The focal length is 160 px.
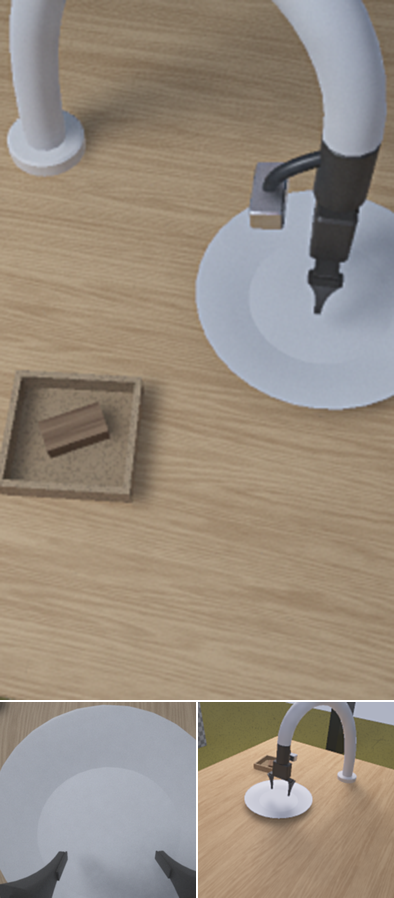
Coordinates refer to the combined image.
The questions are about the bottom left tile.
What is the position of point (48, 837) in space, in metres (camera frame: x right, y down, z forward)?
(-0.053, 0.039, 0.159)

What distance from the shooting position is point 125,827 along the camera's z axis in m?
0.152

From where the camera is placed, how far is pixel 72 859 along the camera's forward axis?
0.526ft

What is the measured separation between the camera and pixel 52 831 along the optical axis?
0.158 meters

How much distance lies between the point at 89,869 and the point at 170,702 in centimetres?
20.0

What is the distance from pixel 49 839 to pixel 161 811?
11.8 cm

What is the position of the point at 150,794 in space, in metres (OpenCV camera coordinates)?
(0.050, -0.006, 0.147)

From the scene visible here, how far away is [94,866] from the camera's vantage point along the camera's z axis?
16.0cm

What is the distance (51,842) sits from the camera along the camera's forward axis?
0.159 metres

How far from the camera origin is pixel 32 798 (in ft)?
0.494

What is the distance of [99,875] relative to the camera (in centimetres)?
16.1

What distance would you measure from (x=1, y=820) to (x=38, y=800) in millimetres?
49

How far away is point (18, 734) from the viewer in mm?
151

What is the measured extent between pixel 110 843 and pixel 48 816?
2.69 inches

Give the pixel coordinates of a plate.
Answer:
(108,804)
